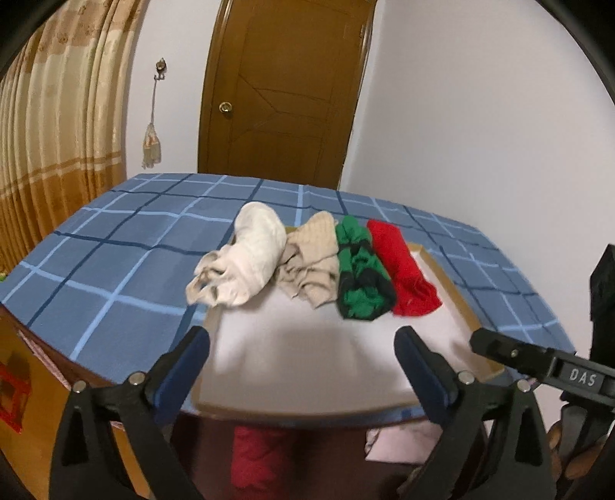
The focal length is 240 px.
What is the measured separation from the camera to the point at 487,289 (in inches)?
13.82

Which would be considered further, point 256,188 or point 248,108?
point 248,108

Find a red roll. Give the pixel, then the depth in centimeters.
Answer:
[403, 269], 26.5 centimeters

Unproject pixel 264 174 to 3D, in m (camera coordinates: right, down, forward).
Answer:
(-0.212, -0.529, 1.321)

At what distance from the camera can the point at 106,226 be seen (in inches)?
12.28

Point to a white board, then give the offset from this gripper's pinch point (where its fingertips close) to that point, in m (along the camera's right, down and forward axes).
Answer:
(307, 346), offset (0.007, 0.043, 0.080)

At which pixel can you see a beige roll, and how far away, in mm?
(310, 262), 233 mm

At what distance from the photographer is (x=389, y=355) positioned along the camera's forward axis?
21.2cm

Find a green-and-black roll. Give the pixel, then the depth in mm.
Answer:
[362,269], 247 mm

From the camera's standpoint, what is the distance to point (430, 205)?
2.986 ft

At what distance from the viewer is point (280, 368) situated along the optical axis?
0.187 m

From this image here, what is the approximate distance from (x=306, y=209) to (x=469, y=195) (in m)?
0.696

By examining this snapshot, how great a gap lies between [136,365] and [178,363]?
0.435ft

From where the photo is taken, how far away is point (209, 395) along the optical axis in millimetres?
153

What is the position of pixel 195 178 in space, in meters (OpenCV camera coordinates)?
(-0.279, -0.226, 0.556)

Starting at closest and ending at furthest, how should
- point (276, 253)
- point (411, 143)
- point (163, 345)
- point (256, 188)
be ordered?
point (163, 345)
point (276, 253)
point (256, 188)
point (411, 143)

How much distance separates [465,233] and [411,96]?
816 millimetres

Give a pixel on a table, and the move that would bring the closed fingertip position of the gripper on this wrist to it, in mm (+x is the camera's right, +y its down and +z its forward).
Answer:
(115,250), offset (-273, -54, 138)

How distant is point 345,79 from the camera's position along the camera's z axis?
1.082m

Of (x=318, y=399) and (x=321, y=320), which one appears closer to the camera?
(x=318, y=399)

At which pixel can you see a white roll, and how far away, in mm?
(245,257), 207 mm

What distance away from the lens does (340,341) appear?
22.0 cm

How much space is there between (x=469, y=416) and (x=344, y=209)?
1.667 feet
